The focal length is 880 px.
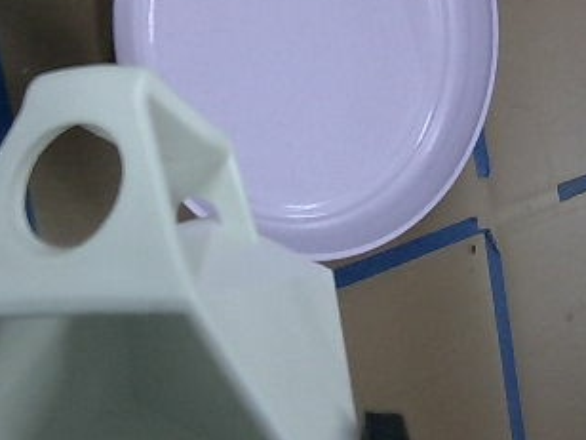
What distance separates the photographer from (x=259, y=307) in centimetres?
18.5

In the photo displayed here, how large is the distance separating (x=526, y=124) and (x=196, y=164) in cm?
27.6

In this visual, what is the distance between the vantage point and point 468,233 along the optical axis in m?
0.463

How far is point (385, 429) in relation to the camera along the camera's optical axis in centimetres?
15.4

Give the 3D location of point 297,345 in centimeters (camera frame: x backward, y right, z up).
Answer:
(-18.9, 0.1, -2.6)

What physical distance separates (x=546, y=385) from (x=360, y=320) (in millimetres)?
145

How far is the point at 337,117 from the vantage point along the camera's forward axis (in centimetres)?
40.1

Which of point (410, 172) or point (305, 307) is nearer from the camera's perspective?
point (305, 307)

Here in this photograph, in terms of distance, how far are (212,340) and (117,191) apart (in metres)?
0.201

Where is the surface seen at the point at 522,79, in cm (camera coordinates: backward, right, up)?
(-47.3, 12.4, 7.6)

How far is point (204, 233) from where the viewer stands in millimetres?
222

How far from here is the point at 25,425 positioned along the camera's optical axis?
0.709 feet

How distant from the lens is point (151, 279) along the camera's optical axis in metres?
0.153

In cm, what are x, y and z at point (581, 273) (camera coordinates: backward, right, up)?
(-51.6, 16.6, -3.0)

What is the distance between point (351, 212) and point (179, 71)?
0.345 ft

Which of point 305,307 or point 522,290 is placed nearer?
point 305,307

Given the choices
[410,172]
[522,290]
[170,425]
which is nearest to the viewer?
[170,425]

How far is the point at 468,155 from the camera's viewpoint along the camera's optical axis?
420 mm

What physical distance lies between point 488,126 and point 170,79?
0.621 ft

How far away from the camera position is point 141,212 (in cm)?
15.8

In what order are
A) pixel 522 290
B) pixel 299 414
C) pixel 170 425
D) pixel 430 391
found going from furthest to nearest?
pixel 522 290 → pixel 430 391 → pixel 170 425 → pixel 299 414

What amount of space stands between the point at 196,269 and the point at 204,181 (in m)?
0.069

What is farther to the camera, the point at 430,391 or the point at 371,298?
the point at 430,391
